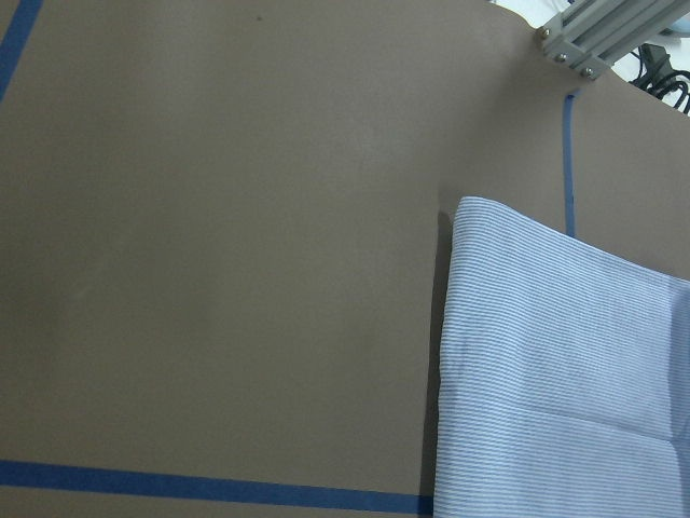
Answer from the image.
depth to the point at (x=107, y=215): 26 cm.
the point at (x=575, y=494) depth estimate: 33 cm.
the point at (x=210, y=375) camera distance: 26 cm.
the point at (x=235, y=206) distance from viewpoint: 29 cm.
